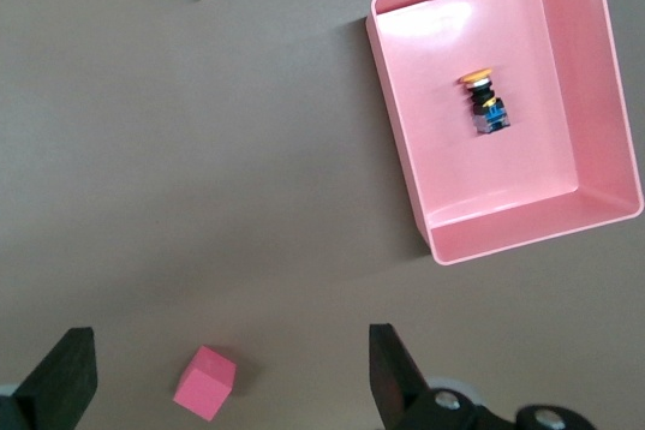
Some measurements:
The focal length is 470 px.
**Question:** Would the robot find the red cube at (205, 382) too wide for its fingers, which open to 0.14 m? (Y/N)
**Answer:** N.

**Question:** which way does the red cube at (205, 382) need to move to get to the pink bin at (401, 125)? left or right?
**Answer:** Right.

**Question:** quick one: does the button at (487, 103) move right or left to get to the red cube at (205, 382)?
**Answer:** Left.

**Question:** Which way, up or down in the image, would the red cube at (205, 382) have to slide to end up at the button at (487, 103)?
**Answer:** Up.

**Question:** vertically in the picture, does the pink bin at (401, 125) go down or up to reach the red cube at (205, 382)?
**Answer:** Down.

